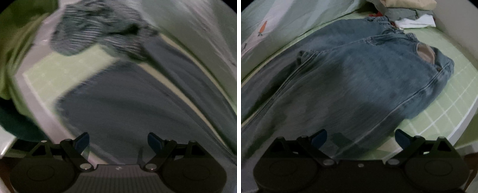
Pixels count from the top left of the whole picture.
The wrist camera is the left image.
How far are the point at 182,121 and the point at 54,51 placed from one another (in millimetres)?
377

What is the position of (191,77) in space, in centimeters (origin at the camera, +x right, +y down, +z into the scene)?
(24.9, -10.3, 31.3)

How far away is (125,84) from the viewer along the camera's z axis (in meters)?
0.236

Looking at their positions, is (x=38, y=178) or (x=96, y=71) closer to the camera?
(x=38, y=178)

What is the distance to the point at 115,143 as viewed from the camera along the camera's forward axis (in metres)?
0.179

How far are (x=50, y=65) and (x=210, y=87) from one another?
1.792ft

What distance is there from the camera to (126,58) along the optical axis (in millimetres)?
273

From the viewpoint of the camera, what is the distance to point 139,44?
0.261 m

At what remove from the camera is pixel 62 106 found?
18.7 centimetres

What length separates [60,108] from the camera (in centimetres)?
18.5

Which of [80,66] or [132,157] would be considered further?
[80,66]

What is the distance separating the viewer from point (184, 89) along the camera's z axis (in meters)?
0.276

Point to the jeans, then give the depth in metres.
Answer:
(126, 106), 0.213 metres

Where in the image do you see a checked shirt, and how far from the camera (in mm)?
[91, 33], 255 mm

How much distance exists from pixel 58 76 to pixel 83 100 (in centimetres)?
9.1

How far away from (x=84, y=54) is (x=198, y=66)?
18.09 inches

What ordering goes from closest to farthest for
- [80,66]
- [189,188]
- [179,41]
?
[189,188] → [80,66] → [179,41]

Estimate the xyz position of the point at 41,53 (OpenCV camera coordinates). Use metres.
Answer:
(-0.225, -0.156, 0.235)

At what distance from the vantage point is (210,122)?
0.247 metres
